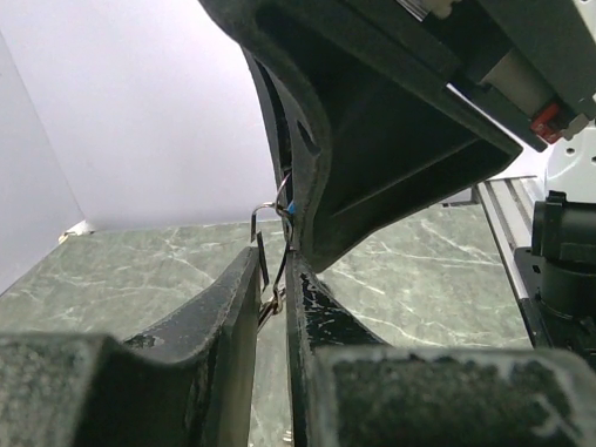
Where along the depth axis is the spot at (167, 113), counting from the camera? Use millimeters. Around 736 millimeters
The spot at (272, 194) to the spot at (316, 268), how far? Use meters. Around 0.627 meters
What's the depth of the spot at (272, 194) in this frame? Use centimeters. Around 78.3 centimeters
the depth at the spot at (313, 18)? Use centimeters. Around 6.4 centimeters
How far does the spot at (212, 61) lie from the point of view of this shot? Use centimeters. Around 68.0 centimeters
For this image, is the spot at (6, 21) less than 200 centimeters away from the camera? Yes
